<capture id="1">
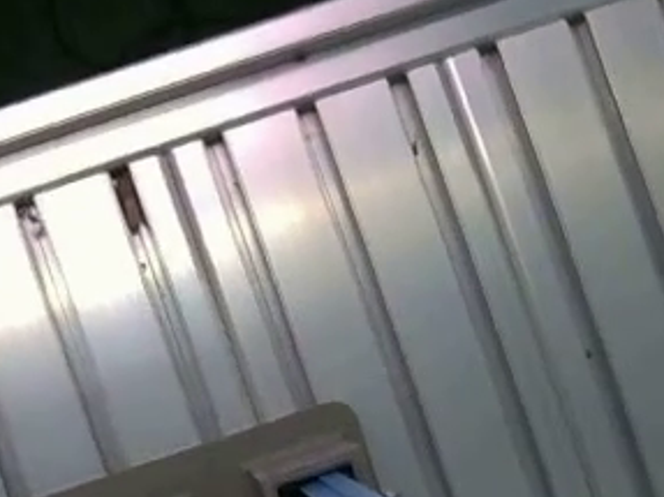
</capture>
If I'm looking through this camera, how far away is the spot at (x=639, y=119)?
16.1 inches.
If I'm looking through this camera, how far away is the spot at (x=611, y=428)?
15.4 inches.
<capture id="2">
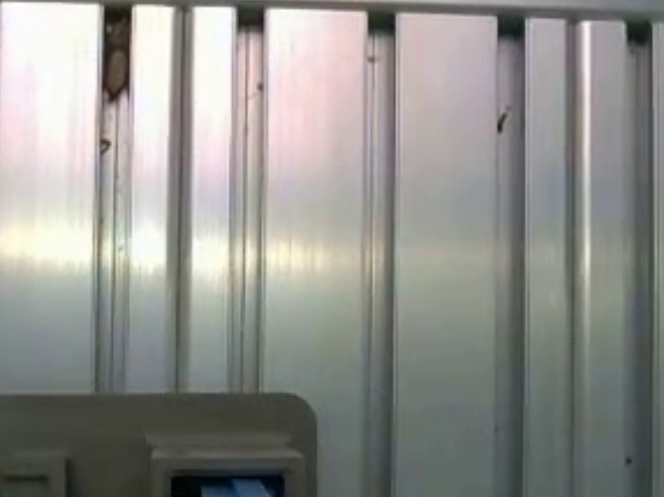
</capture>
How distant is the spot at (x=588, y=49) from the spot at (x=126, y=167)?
5.8 inches.
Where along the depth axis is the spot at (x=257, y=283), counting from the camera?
10.8 inches.
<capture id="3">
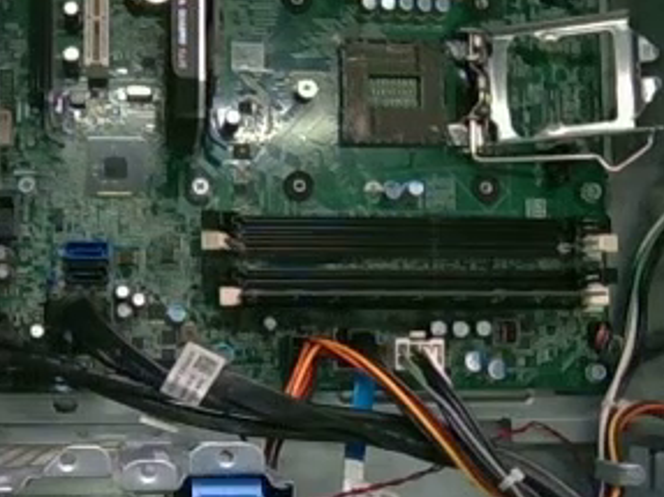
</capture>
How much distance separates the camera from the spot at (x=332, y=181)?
14.5 inches.
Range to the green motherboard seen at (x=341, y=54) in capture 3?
14.7 inches.
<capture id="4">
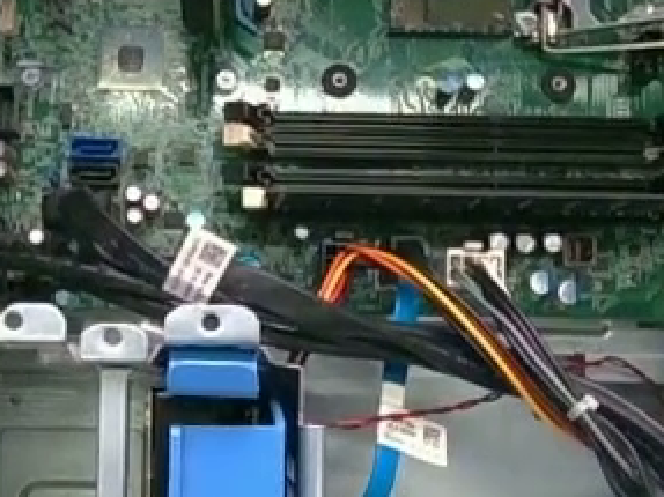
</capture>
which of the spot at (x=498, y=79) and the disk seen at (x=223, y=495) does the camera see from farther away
The spot at (x=498, y=79).
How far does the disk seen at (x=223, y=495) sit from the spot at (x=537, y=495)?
7.7 inches.
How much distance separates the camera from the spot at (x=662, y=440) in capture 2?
11.4 inches.
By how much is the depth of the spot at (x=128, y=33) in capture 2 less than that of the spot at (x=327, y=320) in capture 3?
2.8 inches.
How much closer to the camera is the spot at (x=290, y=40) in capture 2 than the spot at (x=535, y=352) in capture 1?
4.1 inches.
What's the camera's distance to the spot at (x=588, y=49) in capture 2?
11.9 inches.
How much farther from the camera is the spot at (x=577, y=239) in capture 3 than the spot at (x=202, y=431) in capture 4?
8.2 inches.
